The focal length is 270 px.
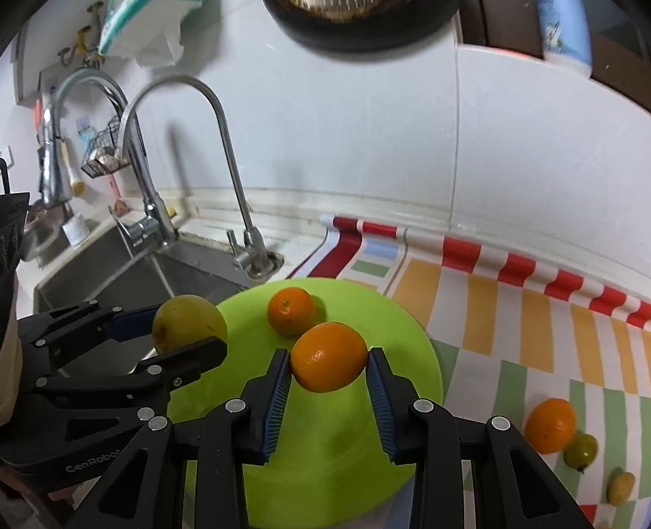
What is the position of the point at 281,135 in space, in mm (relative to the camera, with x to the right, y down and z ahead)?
(-60, -176, 330)

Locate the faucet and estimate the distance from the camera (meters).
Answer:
(231, 159), 0.264 meters

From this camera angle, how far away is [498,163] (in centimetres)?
21.5

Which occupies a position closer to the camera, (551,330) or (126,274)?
(551,330)

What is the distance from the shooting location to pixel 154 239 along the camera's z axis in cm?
50.5

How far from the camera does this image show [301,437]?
15.3 centimetres

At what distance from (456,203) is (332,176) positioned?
0.515ft

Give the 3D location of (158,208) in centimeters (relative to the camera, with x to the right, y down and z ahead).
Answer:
(-32.0, -11.4, 43.4)

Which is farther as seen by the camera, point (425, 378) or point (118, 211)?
point (118, 211)

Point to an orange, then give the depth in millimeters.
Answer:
(328, 357), 104 millimeters

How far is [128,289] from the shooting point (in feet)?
1.223

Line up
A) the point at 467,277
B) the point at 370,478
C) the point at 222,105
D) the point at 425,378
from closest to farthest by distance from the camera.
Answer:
the point at 370,478 < the point at 425,378 < the point at 467,277 < the point at 222,105

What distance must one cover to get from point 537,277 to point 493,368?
12.7cm

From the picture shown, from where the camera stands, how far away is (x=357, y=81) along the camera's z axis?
240mm

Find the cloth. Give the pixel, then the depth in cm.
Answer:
(541, 331), 19.3 cm

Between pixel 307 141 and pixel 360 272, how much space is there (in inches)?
7.03

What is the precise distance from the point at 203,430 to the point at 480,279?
295 mm

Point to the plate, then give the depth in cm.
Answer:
(411, 331), 20.0 cm

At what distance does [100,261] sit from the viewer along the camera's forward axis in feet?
1.631

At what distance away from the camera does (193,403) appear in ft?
0.562

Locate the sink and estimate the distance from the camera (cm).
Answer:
(108, 280), 40.7 cm

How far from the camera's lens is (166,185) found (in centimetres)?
55.0
